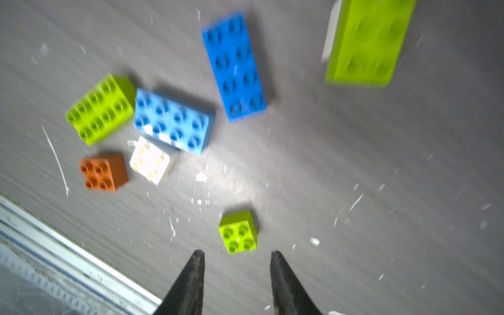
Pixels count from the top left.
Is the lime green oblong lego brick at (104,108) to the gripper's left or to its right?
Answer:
Left.
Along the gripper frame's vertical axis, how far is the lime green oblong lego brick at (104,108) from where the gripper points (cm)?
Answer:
Up: 5.5 centimeters.
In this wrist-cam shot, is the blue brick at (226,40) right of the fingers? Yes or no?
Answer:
No.
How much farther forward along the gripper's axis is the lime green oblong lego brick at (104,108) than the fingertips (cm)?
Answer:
Approx. 9.3 centimeters.
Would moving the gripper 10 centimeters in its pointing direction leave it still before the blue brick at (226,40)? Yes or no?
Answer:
No.
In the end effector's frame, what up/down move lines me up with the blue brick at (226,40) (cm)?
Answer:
Up: 10.2 centimeters.
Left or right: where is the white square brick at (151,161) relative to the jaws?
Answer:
Left.
